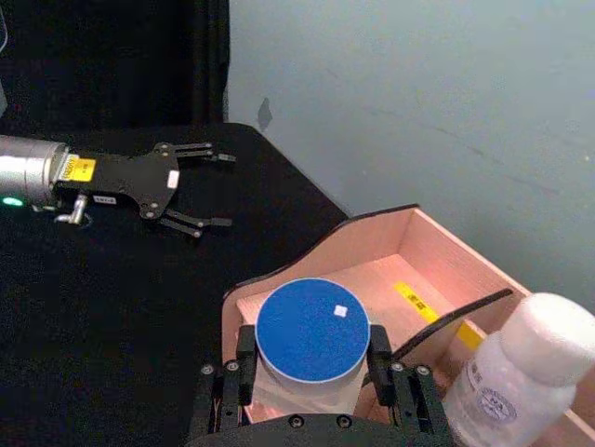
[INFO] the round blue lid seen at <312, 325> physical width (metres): 0.046
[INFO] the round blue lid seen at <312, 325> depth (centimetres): 14.9
